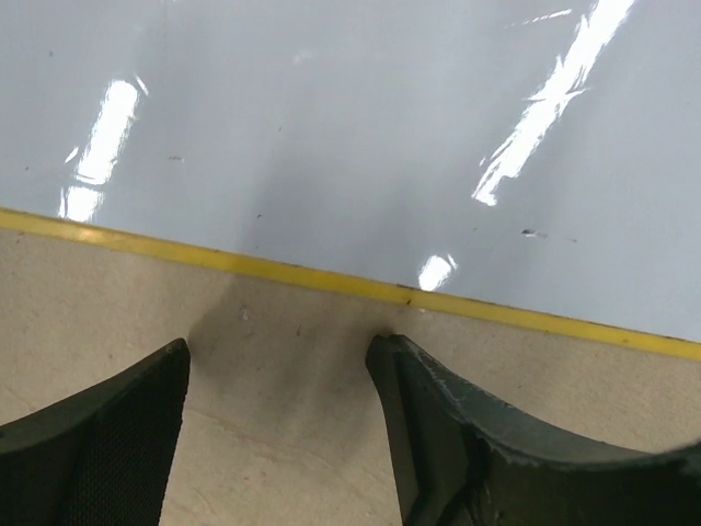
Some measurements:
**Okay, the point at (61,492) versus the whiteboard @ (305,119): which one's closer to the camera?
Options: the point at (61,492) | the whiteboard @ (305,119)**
the point at (61,492)

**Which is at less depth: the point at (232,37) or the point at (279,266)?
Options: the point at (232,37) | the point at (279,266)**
the point at (232,37)

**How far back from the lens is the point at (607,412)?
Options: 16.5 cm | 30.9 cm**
16.5 cm

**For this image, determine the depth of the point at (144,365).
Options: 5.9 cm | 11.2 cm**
11.2 cm

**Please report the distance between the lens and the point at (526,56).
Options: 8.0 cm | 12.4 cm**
12.4 cm

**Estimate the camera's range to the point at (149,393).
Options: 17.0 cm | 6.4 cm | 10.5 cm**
10.5 cm

